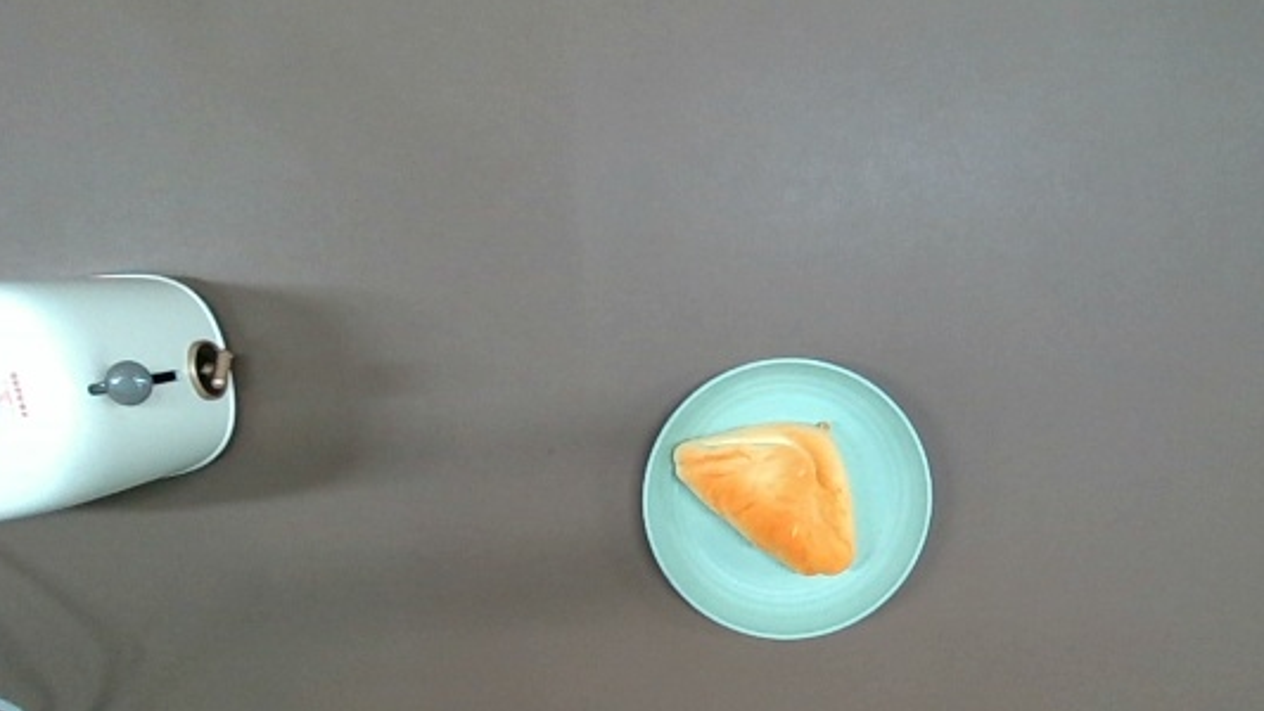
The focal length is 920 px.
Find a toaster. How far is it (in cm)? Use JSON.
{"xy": [74, 415], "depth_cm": 48.1}
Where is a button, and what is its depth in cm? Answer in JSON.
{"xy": [126, 382], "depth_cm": 48.9}
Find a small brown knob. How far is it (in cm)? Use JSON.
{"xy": [209, 368], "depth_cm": 59.0}
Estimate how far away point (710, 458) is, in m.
0.617
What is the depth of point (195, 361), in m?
0.580
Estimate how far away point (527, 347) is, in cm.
63.2
